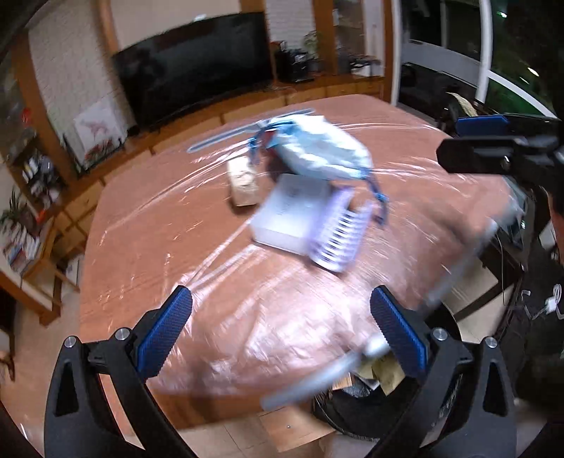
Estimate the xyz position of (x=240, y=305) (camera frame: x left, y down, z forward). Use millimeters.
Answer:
(31, 59, 162)

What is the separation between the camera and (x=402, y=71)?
219.3 centimetres

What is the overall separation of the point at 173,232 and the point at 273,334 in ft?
0.510

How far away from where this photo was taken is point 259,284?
6.80 inches

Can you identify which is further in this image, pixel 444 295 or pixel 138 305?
pixel 138 305

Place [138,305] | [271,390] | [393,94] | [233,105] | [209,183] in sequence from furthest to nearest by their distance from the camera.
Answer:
1. [393,94]
2. [233,105]
3. [209,183]
4. [138,305]
5. [271,390]

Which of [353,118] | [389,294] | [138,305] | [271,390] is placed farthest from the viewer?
[353,118]

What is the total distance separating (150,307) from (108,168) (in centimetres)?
154.7

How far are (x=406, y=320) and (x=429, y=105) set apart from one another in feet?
10.507

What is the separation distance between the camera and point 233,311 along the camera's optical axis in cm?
15.9

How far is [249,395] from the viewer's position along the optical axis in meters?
0.116

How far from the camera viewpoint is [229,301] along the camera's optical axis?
0.165 m

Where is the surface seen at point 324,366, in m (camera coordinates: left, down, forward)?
(-0.031, 0.092, 0.125)

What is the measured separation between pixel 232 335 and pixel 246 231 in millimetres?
100

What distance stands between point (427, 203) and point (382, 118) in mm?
251

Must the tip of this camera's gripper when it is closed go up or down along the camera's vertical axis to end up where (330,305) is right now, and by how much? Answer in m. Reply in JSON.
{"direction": "down", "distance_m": 0.022}

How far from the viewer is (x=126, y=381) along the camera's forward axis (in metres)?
0.041

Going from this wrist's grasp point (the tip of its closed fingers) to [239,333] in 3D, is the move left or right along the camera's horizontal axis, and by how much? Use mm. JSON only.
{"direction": "left", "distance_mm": 30}

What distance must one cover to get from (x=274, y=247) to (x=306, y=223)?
0.038 metres

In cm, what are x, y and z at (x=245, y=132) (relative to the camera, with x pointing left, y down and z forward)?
(6.0, -17.5, 35.7)

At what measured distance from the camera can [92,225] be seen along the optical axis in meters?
0.259

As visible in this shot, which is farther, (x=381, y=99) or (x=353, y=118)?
(x=381, y=99)

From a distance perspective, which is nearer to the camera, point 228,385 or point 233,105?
point 228,385

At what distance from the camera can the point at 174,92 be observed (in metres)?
1.214

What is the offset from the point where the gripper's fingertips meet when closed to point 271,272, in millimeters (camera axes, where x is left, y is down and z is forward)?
(6, -1, 48)

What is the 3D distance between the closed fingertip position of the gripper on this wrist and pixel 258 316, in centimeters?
4.2

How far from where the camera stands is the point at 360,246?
18.4 cm
